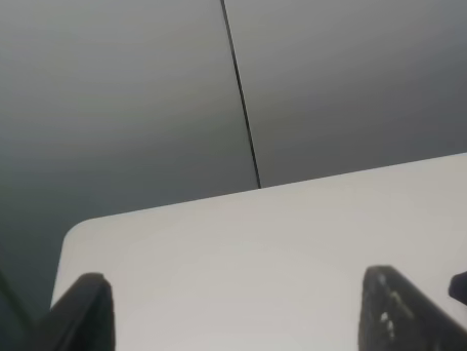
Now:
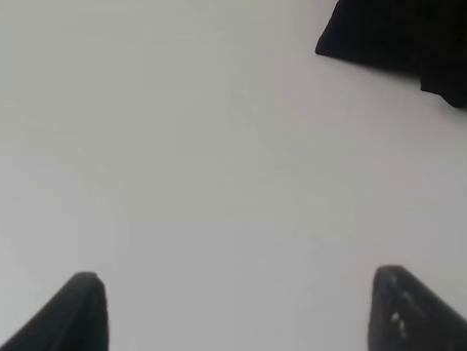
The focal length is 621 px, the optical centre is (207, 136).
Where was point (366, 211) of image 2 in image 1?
out of view
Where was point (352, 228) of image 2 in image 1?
out of view
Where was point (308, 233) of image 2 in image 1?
out of view
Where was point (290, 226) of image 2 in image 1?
out of view
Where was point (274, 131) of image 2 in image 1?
out of view
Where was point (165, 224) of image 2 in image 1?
out of view
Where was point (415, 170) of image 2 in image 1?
out of view
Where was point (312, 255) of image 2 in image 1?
out of view
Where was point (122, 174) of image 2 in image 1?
out of view
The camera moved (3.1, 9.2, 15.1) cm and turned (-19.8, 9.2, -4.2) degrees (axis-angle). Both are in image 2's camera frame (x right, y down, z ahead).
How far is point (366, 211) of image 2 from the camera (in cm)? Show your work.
Same point in image 1: out of view, so can't triangulate
Depth by eye ≈ 38.1 cm
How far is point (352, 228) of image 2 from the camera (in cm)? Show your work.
Same point in image 1: out of view, so can't triangulate
Depth by eye ≈ 37.5 cm
